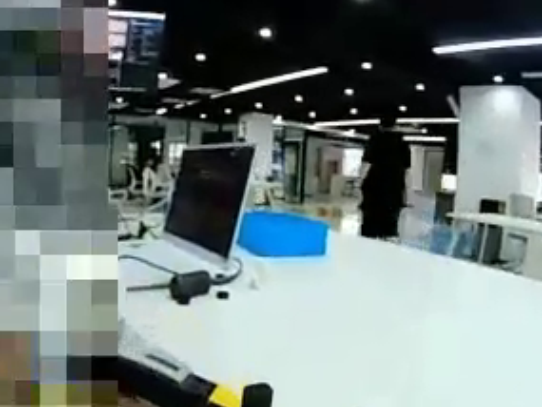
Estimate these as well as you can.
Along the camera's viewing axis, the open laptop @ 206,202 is 84 cm out.
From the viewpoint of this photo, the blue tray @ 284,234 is 101 cm away.
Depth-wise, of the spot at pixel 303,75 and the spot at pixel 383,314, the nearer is the spot at pixel 383,314.
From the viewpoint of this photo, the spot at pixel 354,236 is 143 cm away.
